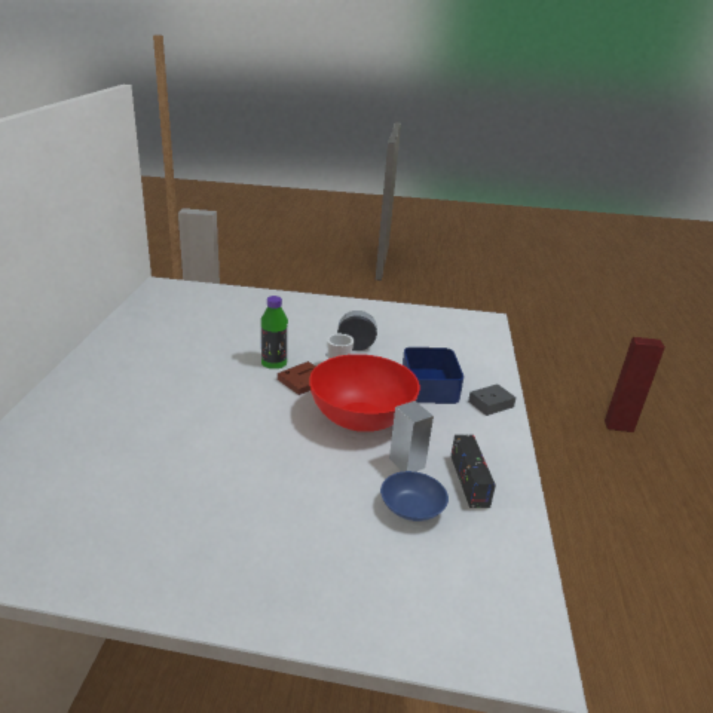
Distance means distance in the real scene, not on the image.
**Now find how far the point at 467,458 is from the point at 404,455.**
10 cm

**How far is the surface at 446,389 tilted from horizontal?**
90 degrees

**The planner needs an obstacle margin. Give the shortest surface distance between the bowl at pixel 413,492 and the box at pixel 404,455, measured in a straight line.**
2 cm

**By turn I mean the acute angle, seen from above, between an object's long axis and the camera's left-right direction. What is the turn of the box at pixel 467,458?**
84 degrees

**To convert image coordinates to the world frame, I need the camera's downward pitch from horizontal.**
30 degrees

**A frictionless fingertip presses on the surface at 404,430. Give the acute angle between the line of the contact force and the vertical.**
89 degrees

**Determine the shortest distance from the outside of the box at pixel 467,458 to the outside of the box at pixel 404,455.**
5 cm

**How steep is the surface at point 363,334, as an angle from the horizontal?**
90 degrees

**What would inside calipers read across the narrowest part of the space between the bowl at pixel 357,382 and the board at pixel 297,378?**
4 cm

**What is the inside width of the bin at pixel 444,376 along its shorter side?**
10 cm

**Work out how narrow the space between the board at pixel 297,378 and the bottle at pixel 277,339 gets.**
3 cm

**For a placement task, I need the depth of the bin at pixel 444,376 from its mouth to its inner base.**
5 cm

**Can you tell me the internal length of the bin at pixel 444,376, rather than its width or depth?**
12 cm

